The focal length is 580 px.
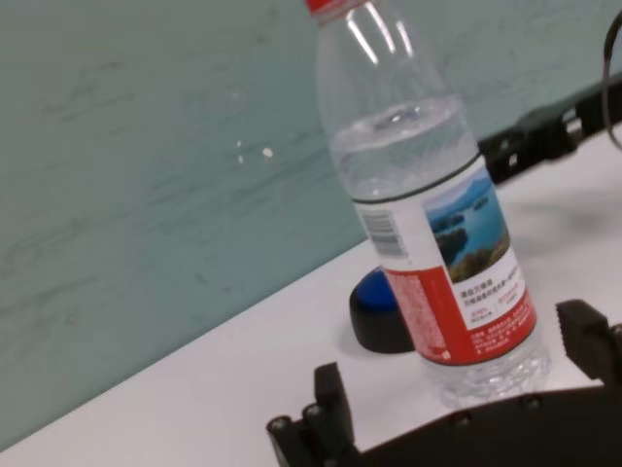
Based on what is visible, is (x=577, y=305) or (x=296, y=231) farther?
(x=296, y=231)

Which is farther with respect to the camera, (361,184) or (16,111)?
(16,111)

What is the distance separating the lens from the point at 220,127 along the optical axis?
20.34 inches

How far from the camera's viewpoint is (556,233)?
447 mm

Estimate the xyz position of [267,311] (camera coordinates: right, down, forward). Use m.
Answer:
(-0.045, 0.061, 0.525)

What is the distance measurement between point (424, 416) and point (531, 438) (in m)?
0.19

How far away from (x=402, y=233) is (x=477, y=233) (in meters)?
0.03

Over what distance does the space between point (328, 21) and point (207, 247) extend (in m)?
0.32

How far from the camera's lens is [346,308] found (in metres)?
0.47

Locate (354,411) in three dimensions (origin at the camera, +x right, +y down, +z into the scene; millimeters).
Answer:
(21, 98, 344)

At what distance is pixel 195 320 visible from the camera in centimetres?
53.4

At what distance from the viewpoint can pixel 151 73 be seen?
0.49 m

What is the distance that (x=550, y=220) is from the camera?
0.47 m

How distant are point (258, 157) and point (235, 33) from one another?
0.11 meters

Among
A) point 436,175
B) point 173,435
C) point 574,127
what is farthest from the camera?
point 173,435

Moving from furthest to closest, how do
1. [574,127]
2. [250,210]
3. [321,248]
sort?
1. [321,248]
2. [250,210]
3. [574,127]

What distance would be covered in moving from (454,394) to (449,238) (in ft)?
0.28

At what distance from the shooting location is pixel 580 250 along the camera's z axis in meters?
0.41

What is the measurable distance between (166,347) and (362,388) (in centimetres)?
23.3

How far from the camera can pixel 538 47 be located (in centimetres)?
64.5

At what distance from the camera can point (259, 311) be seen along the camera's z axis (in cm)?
53.6

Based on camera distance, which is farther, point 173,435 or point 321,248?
point 321,248

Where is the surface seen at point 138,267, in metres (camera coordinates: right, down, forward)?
(-0.155, 0.019, 0.506)
